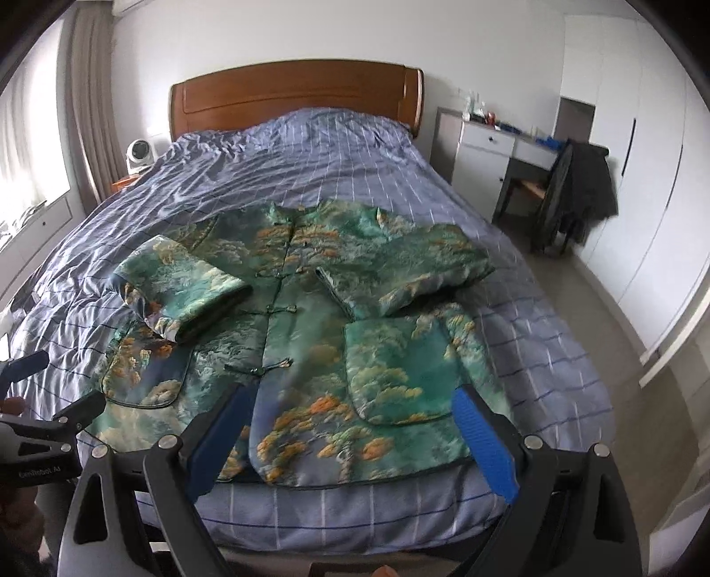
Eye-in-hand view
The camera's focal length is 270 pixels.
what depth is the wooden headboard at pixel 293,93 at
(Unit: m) 1.413 m
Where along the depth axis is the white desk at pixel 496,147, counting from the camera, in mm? 1400 mm
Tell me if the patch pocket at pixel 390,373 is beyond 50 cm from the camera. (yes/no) No
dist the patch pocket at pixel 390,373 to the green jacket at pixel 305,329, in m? 0.117 m
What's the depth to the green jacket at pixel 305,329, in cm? 33.1 cm
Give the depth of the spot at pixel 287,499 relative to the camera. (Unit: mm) 223 mm
